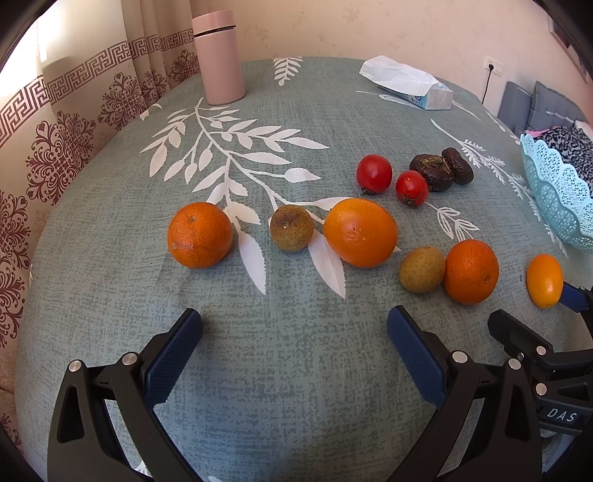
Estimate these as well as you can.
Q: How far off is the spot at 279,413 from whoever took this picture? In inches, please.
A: Depth: 3.2 inches.
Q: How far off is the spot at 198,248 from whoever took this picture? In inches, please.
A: Depth: 4.5 inches.
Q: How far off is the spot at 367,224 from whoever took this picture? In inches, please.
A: Depth: 4.3 inches.
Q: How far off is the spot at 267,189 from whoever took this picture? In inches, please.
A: Depth: 6.6 inches.
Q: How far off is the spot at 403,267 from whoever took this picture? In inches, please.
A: Depth: 4.6 inches.
